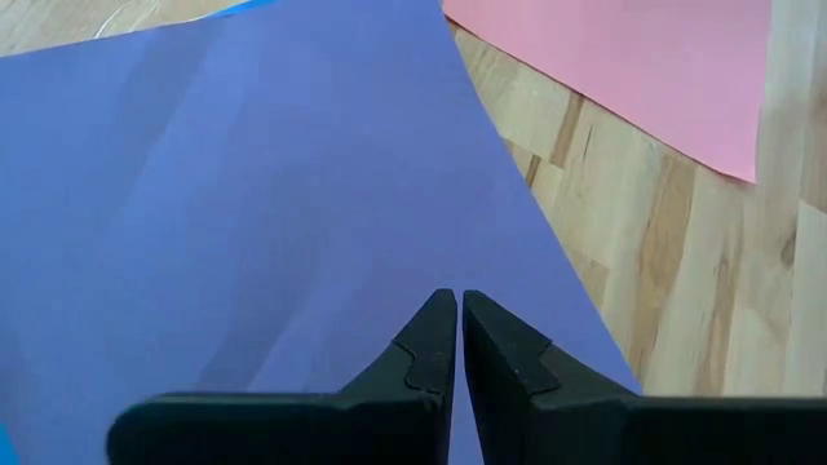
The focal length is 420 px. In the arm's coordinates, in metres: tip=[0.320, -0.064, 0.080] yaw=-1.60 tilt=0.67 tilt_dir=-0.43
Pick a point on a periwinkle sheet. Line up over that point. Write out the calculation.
Periwinkle sheet: pixel (260, 194)
Where the gripper would land: (384, 325)
Error right in the image ~ -0.058 m
Error up in the image ~ 0.055 m
Image right, in the arm's axes = (cos(yaw), sin(yaw)) = (cos(-1.60), sin(-1.60)) = (-0.029, -1.000)
Image up, in the arm's axes = (-sin(yaw), cos(yaw)) = (1.000, -0.029)
Move = error right * image right + error up * image up = -0.058 * (-0.029, -1.000) + 0.055 * (1.000, -0.029) = (0.057, 0.056) m
Goal = tip + move = (0.320, -0.064) + (0.057, 0.056) = (0.377, -0.008) m
Length of the move = sqrt(0.057**2 + 0.056**2) = 0.080 m
Lined up to begin with (within 0.02 m)? 0.080 >= 0.02, so no
